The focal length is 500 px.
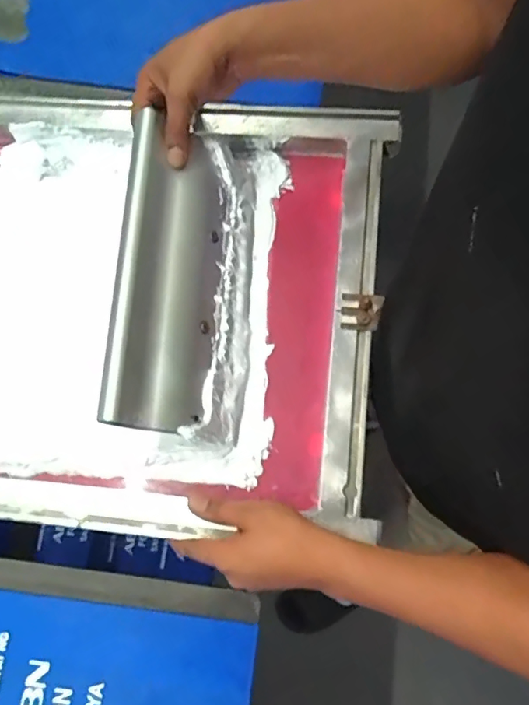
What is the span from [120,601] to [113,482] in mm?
154

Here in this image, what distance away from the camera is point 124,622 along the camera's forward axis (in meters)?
0.526

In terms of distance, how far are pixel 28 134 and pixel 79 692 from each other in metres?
0.632

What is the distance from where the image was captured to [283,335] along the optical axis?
540 millimetres

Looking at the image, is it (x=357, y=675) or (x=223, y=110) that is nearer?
(x=223, y=110)

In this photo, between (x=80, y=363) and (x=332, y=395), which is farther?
(x=80, y=363)

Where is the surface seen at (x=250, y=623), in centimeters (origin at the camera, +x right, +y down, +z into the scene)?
(-1.6, 30.3, 52.5)

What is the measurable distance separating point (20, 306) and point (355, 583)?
0.468 m

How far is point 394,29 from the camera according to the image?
47.3 centimetres

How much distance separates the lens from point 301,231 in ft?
1.900

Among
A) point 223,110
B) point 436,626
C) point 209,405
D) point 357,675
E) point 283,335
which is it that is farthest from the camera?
point 357,675

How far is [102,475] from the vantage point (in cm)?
49.6

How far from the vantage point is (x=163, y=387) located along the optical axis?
44.8cm

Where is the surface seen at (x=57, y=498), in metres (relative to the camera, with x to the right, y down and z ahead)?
(-0.202, 0.143, 0.470)

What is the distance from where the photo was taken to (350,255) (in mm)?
535

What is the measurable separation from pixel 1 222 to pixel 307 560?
1.674 feet

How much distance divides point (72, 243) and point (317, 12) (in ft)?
1.134

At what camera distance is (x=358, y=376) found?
0.498 m

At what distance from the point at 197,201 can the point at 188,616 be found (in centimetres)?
44.3

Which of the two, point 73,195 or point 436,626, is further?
point 73,195

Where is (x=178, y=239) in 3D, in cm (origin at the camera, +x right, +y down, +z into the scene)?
(-8.1, -10.2, 48.2)

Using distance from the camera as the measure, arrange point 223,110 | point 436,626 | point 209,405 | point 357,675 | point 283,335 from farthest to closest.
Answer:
point 357,675
point 223,110
point 283,335
point 209,405
point 436,626

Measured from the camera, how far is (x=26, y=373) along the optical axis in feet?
1.812
